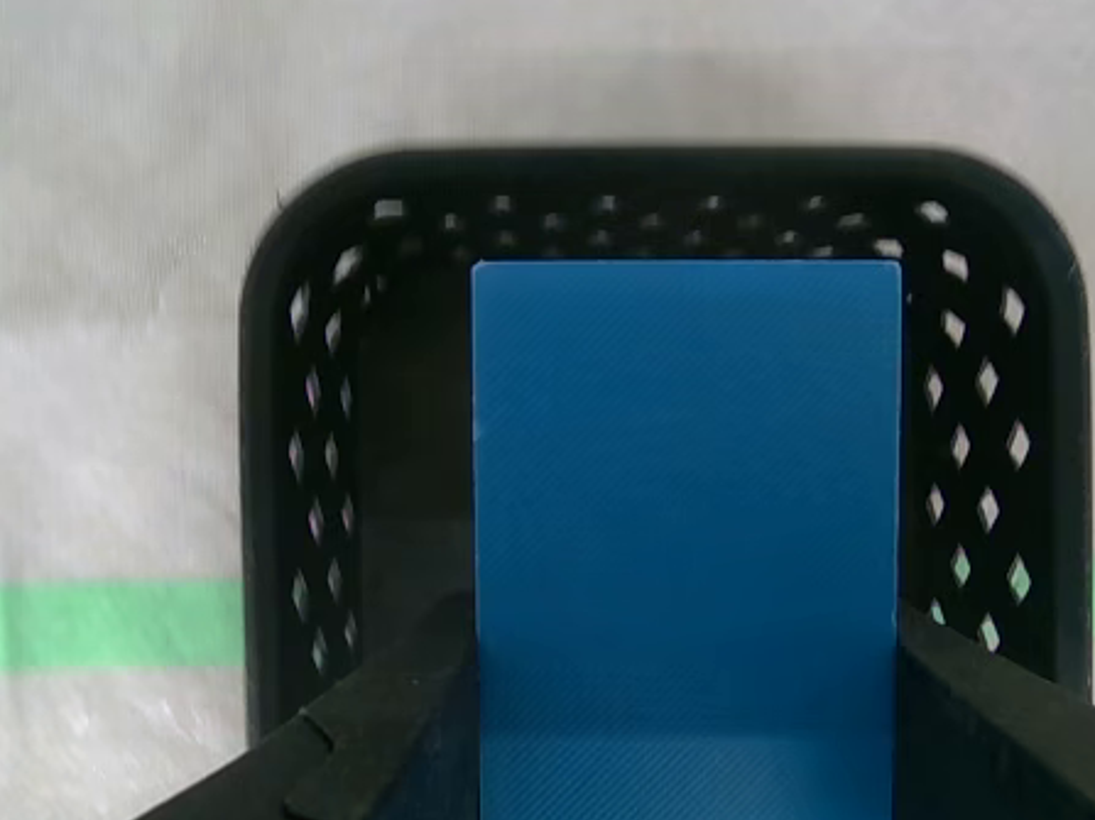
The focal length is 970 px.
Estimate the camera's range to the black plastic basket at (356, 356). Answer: About 20.5 cm.
